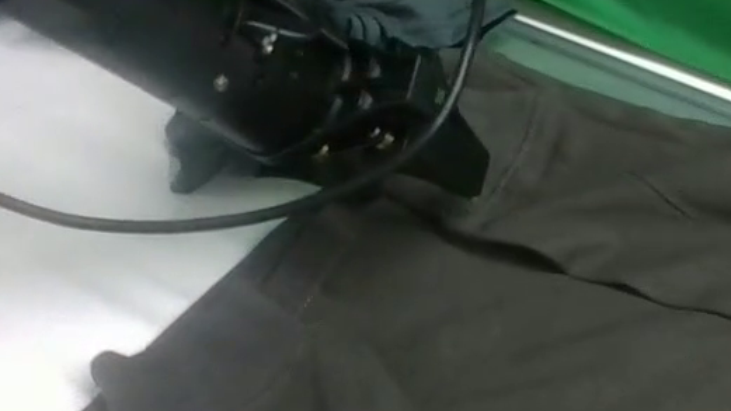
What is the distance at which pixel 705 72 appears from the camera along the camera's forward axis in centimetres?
66.4

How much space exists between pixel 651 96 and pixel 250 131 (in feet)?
0.814

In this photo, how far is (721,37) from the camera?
2.118 feet

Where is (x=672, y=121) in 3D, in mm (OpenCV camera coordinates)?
(155, -43, 635)

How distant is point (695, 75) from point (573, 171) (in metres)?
0.101

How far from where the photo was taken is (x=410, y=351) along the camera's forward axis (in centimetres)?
55.3

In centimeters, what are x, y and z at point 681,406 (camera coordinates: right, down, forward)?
(13.1, 8.3, 51.5)

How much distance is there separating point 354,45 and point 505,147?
14.2 cm

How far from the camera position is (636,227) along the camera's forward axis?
1.928 feet

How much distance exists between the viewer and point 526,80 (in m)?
0.667

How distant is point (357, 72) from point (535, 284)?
0.442 ft

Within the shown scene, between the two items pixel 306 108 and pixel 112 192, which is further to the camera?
pixel 112 192

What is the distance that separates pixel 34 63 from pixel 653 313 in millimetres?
377

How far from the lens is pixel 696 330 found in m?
0.543

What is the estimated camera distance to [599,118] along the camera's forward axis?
0.639m

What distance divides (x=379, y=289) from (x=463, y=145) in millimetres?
78

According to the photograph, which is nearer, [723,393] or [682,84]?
[723,393]

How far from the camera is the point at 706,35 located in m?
0.653

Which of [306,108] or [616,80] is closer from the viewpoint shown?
[306,108]

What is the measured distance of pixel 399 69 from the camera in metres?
0.511

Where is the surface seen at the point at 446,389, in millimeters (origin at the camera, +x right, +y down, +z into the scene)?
(34, 78, 536)
